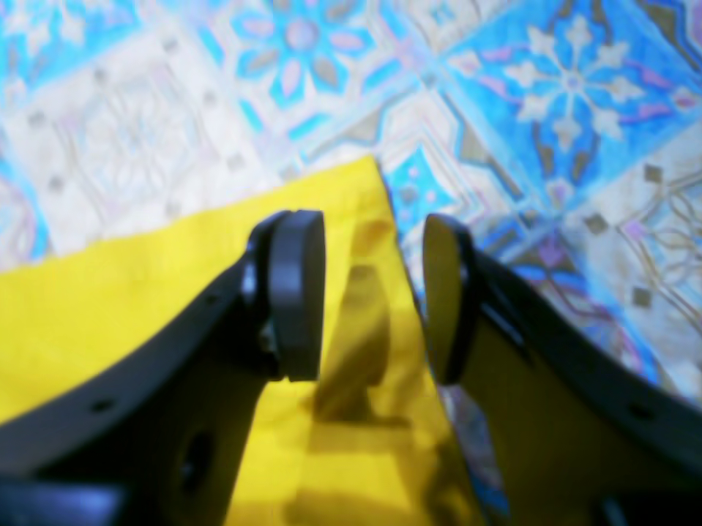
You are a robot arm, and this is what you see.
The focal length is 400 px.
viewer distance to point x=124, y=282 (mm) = 164
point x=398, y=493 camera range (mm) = 141
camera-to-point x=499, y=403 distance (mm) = 80
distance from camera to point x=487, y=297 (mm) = 82
